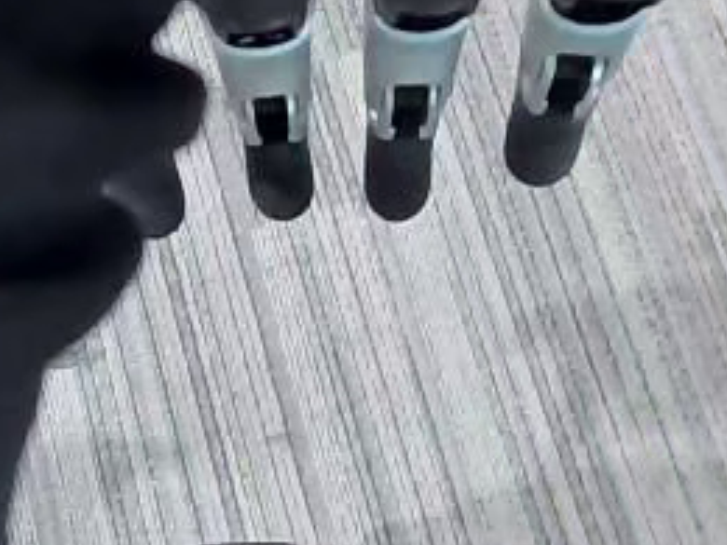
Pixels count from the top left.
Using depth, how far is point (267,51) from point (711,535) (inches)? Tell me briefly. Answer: Just about 22 in.
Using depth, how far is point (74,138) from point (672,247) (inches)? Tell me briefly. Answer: Just about 25 in.
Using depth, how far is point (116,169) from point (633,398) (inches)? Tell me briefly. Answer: Just about 24 in.
